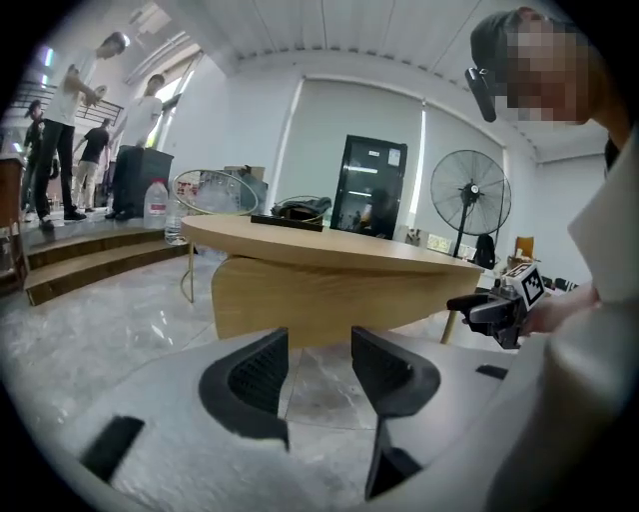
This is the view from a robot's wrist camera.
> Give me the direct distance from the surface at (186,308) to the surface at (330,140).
The 3D distance between the surface at (186,308) and the surface at (330,140) comes to 2.181 m.
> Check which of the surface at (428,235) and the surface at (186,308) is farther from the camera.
Of the surface at (428,235) and the surface at (186,308), the camera is farther from the surface at (428,235).
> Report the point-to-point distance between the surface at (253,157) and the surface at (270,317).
The actual distance between the surface at (253,157) and the surface at (270,317) is close to 2.047 m.
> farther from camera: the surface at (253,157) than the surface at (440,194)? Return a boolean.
True
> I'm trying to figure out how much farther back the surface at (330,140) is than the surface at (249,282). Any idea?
Taking the surface at (249,282) as the reference, the surface at (330,140) is farther away by 1.520 m.
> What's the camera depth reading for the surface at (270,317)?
Along the camera's viewing axis, the surface at (270,317) is 0.147 m out.
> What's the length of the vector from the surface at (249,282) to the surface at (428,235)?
The surface at (249,282) and the surface at (428,235) sit about 1.983 m from each other.
